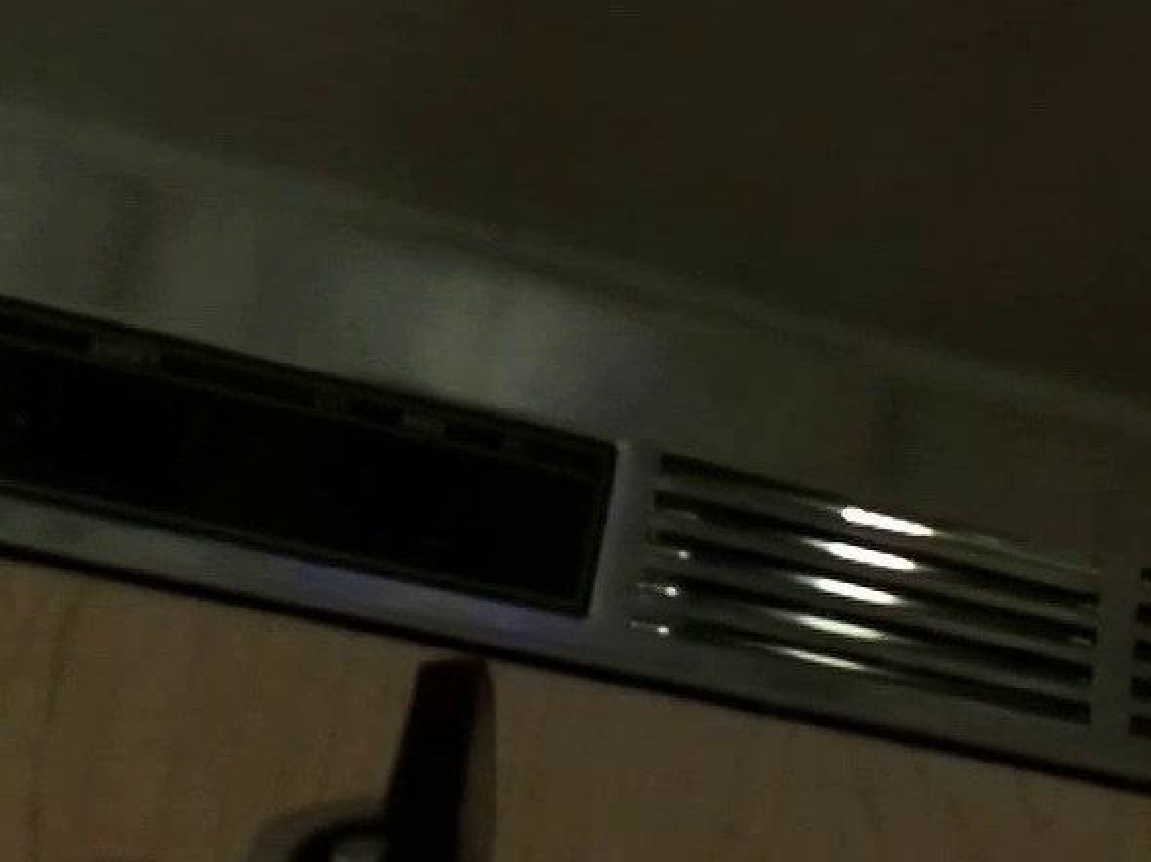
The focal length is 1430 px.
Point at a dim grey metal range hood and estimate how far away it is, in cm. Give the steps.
Position in the image: (933, 550)
Edges: (537, 658), (637, 273)
Span in pixels = sqrt((637 - 537)**2 + (658 - 273)**2) = 398 px
Real span ~ 6.6 cm
Depth = focal length * real span / span in pixels = 1430 * 6.6 / 398 = 23.7 cm
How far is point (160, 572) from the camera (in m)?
0.216
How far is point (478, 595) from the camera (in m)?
0.225
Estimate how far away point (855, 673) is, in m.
0.237
